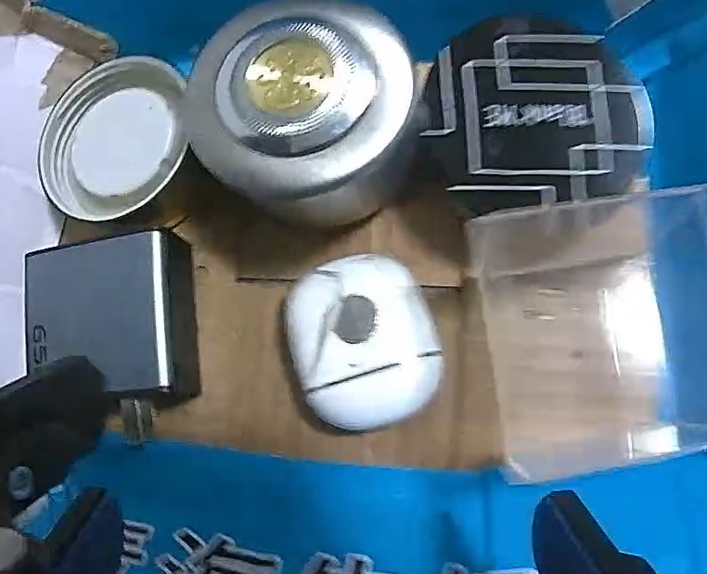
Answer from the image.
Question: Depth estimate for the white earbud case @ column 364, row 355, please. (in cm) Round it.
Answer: about 16 centimeters

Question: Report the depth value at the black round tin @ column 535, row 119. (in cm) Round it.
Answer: about 16 centimeters

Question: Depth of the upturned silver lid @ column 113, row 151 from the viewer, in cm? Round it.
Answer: about 18 centimeters

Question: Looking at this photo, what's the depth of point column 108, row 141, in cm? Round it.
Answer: about 18 centimeters

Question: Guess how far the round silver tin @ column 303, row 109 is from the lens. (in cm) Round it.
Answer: about 14 centimeters

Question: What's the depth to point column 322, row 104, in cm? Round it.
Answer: about 14 centimeters

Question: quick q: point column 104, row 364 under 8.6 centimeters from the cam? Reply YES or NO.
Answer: NO

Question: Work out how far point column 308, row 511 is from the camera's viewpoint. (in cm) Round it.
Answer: about 16 centimeters

